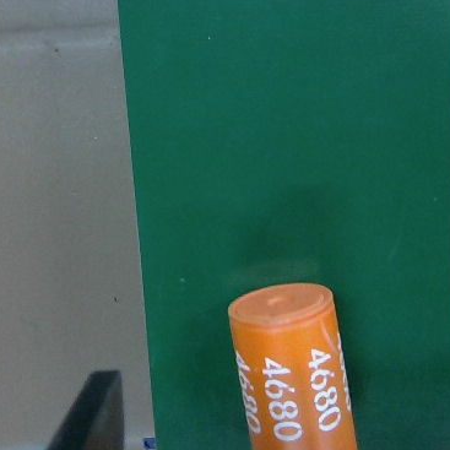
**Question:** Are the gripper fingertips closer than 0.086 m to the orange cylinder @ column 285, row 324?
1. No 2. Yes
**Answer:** 2

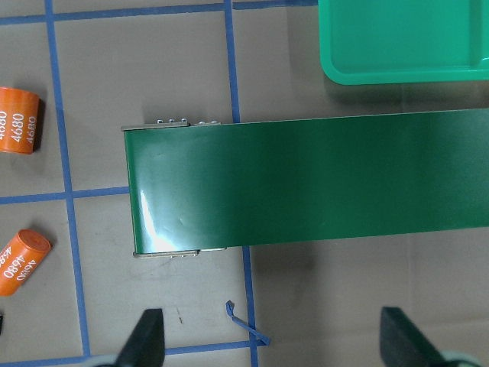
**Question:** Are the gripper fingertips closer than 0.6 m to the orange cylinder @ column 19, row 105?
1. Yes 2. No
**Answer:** 1

